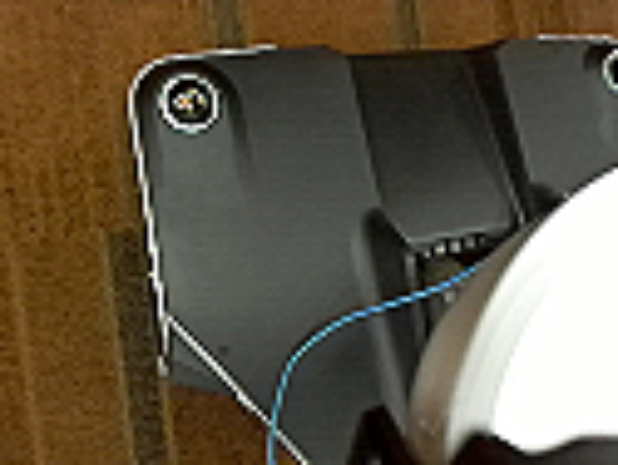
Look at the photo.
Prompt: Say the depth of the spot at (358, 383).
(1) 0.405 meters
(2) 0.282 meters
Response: (1)

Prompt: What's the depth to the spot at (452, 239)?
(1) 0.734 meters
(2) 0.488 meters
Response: (2)

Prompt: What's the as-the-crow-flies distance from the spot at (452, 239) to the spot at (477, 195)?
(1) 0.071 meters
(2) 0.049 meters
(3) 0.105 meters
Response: (1)

